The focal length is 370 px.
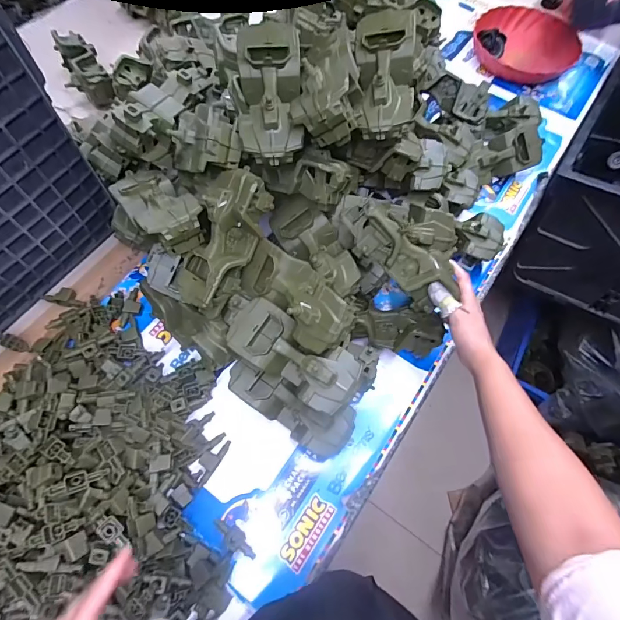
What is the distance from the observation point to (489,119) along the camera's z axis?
2.417 ft

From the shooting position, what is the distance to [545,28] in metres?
0.88

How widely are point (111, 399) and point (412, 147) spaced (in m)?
0.54

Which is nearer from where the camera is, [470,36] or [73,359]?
[73,359]

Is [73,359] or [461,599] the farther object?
[461,599]

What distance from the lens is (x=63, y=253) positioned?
58.0 centimetres

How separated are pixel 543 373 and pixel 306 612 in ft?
3.22

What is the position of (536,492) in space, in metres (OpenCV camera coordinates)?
(0.207, 0.167, 0.339)

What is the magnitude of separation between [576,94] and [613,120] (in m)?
0.13

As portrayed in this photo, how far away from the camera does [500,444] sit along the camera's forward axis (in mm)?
385

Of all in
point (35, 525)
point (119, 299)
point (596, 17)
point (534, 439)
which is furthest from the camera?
point (596, 17)

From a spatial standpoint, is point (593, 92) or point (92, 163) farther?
point (593, 92)

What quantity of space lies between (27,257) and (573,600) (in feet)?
2.28

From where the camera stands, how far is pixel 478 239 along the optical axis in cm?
60.1

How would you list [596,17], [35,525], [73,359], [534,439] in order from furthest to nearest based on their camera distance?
[596,17] → [73,359] → [35,525] → [534,439]

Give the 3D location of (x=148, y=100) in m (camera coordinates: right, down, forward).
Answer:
(-0.233, -0.301, 0.535)

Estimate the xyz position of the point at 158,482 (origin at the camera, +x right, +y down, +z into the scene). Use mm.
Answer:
(-190, 215, 465)

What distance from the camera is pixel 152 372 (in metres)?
0.54

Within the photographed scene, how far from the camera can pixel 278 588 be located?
1.518 ft

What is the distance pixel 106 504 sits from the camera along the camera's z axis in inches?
16.82

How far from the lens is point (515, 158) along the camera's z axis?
2.310ft

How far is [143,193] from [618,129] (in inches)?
43.77

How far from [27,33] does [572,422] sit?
1570 mm
